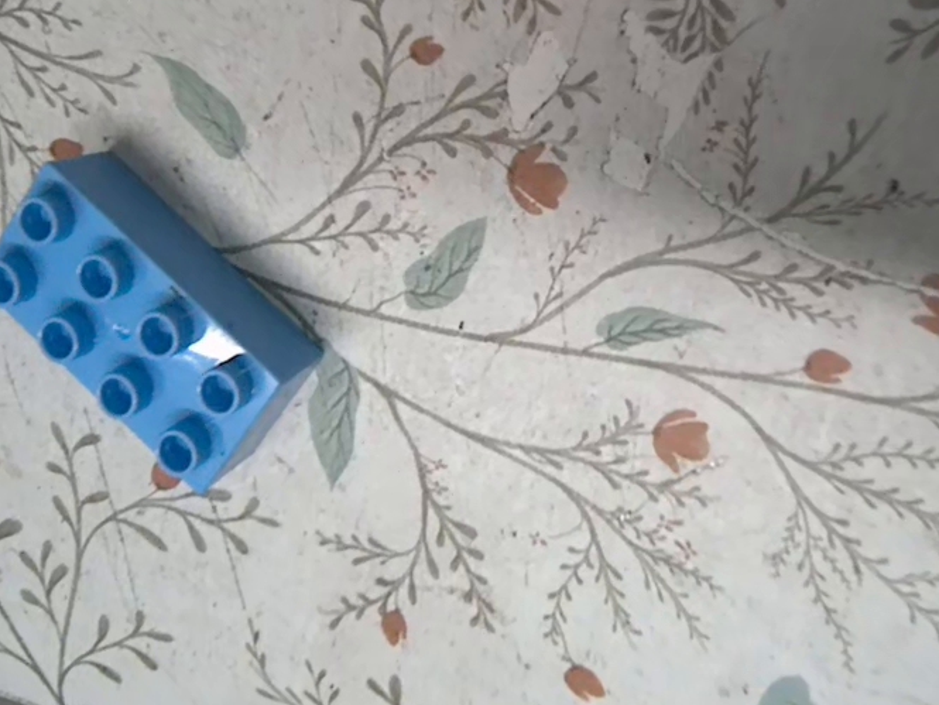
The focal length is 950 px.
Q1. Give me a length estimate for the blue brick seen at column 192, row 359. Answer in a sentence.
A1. Lengthwise, the blue brick seen at column 192, row 359 comes in at around 0.064 m.

